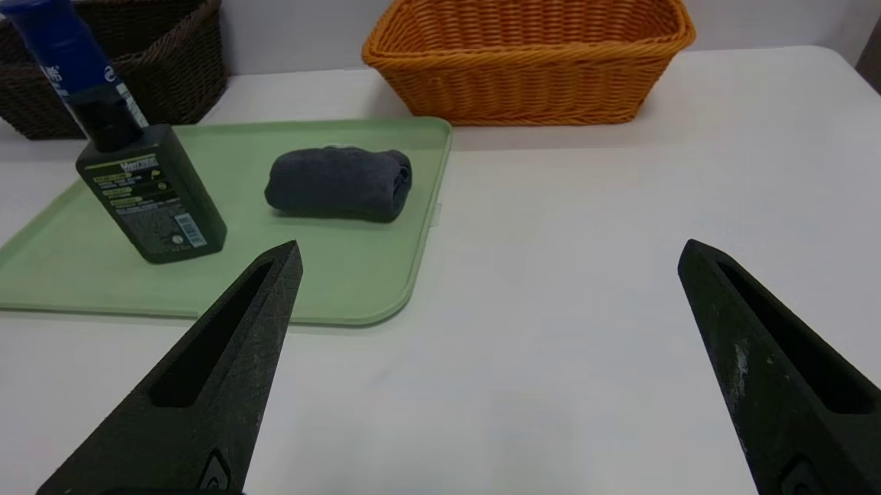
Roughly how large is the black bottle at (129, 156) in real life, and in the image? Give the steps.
Real span ≈ 13.4 cm
Edges: (95, 97), (187, 258)
Span in pixels = √((187 - 95)² + (258 - 97)²) = 185 px
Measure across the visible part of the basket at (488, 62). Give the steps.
Real span ≈ 26.0 cm
Edges: (366, 62), (668, 62)
Span in pixels = 668 - 366 = 302 px
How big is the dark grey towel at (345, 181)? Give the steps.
Real span ≈ 11.5 cm
Edges: (270, 177), (410, 186)
Span in pixels = √((410 - 270)² + (186 - 177)²) = 140 px
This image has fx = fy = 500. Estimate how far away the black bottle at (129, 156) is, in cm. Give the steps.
Depth = focal length × real span / span in pixels = 500 × 13.4 / 185 = 36.2 cm
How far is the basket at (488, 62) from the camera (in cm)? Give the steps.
Depth = focal length × real span / span in pixels = 500 × 26.0 / 302 = 43.0 cm
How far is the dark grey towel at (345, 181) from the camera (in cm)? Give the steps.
Depth = focal length × real span / span in pixels = 500 × 11.5 / 140 = 41.1 cm
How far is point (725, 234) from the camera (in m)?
0.362
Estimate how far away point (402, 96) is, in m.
0.489
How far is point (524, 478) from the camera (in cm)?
25.4
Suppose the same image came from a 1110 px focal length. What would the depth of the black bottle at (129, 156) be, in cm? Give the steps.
Depth = focal length × real span / span in pixels = 1110 × 13.4 / 185 = 80.4 cm
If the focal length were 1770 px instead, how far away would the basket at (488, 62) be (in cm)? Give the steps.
Depth = focal length × real span / span in pixels = 1770 × 26.0 / 302 = 152.4 cm
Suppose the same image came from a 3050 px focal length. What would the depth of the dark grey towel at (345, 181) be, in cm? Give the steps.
Depth = focal length × real span / span in pixels = 3050 × 11.5 / 140 = 250.5 cm
